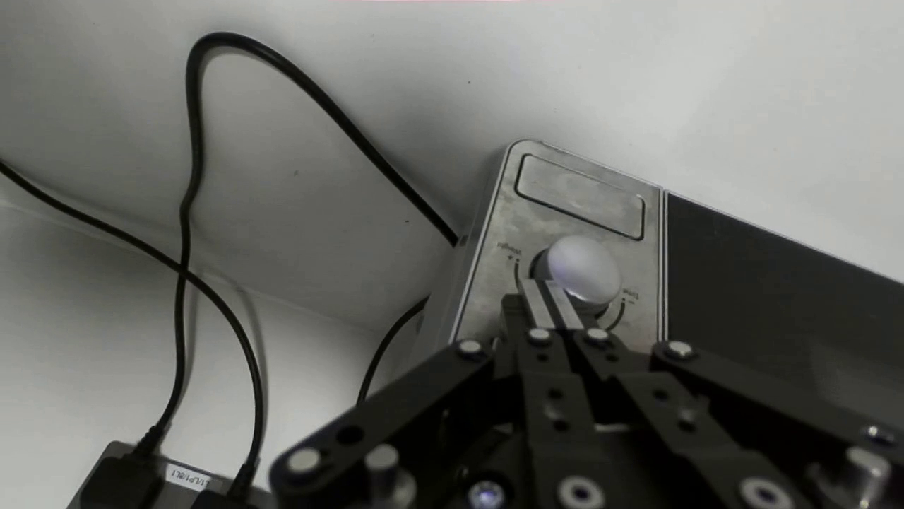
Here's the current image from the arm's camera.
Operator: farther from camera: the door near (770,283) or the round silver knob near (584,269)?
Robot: The door.
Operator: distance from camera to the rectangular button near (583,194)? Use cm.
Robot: Around 21.7 centimeters.
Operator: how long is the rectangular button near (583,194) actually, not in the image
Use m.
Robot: Around 0.061 meters.
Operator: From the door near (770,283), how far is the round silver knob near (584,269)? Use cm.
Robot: Around 10.3 centimeters.
